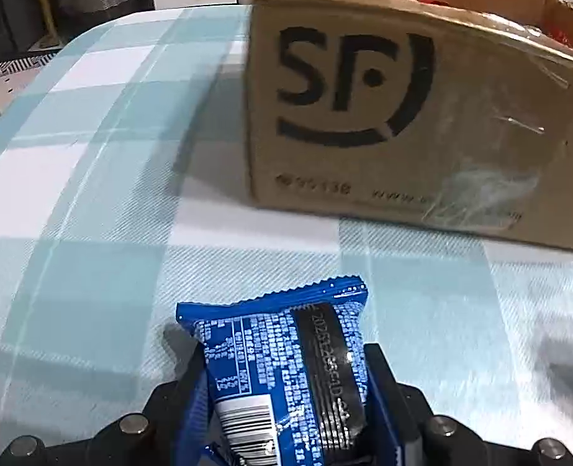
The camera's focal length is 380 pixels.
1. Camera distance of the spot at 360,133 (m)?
0.133 m
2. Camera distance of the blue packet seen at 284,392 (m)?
0.094 m
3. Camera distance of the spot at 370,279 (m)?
0.154 m
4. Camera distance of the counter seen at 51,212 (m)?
0.168 m
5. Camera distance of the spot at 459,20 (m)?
0.095 m
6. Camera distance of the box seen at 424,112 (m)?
0.122 m
